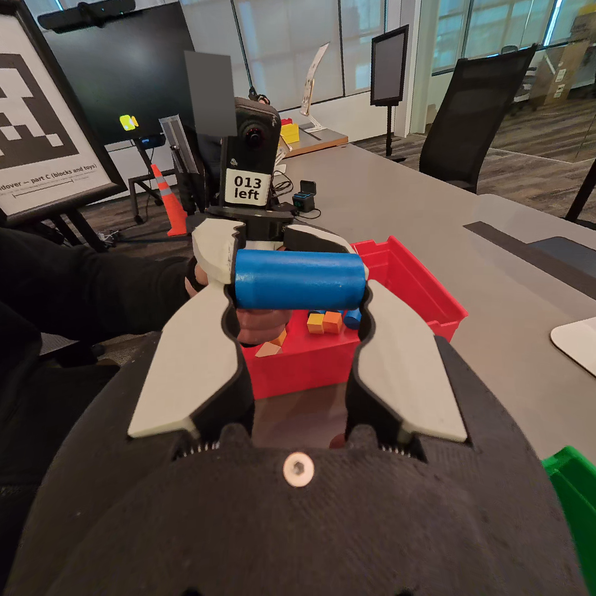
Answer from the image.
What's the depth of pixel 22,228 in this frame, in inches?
58.9 in.
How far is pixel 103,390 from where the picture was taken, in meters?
0.067 m.
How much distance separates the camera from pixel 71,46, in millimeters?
2506 mm.
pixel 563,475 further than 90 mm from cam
Yes.
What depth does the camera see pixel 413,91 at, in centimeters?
421.7 cm.
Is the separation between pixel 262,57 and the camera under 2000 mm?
No.
